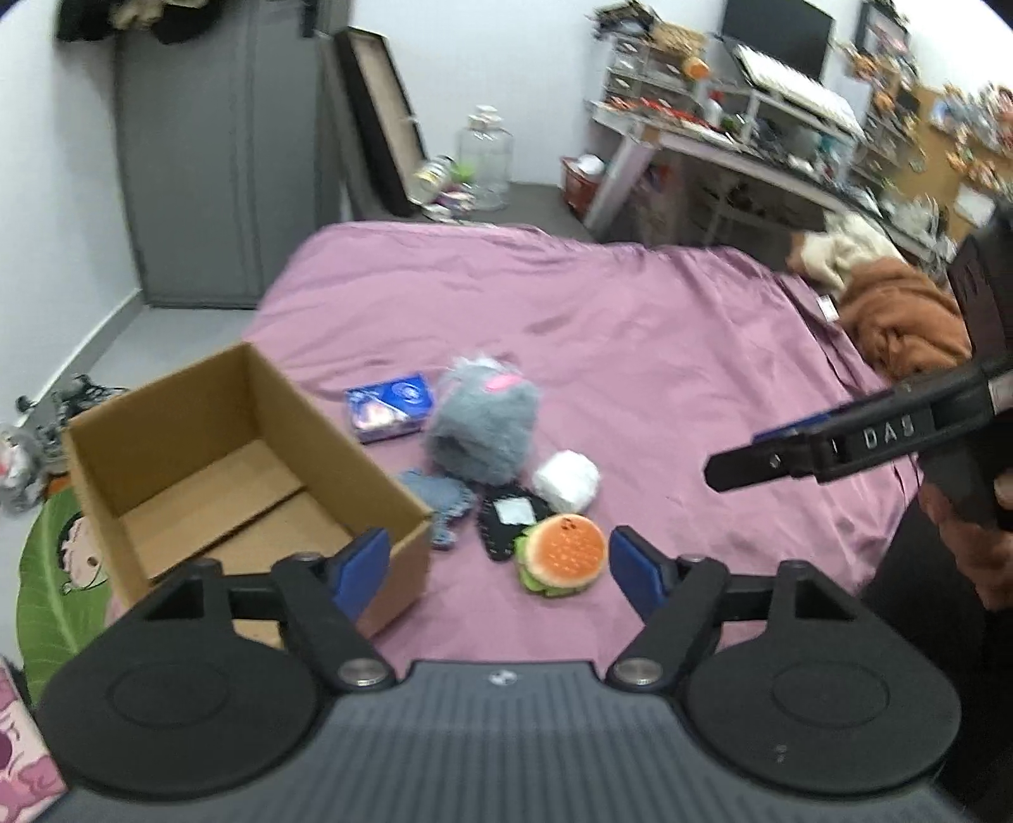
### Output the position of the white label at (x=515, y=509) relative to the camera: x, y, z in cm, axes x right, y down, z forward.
(1.0, 6.2, 33.2)

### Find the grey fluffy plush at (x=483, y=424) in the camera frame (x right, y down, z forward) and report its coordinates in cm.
(-1.2, 0.1, 31.7)

